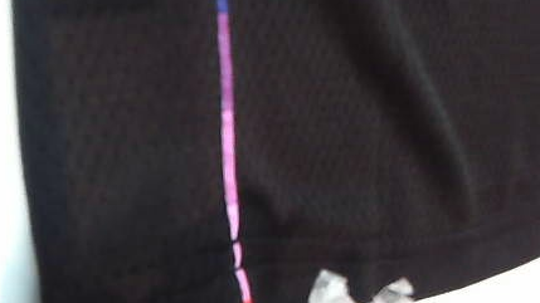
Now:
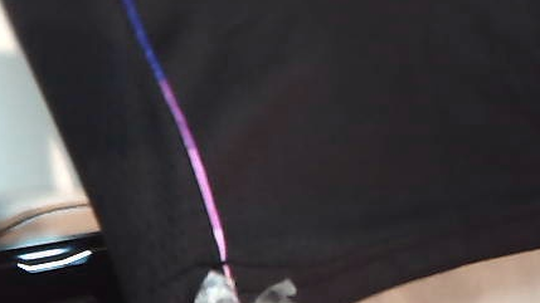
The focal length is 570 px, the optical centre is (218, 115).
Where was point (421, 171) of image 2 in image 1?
out of view
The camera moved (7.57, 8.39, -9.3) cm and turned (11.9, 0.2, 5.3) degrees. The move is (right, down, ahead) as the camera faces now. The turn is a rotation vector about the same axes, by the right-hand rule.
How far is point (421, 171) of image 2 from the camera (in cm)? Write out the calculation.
Same point in image 1: out of view, so can't triangulate
Depth by eye ≈ 29.8 cm
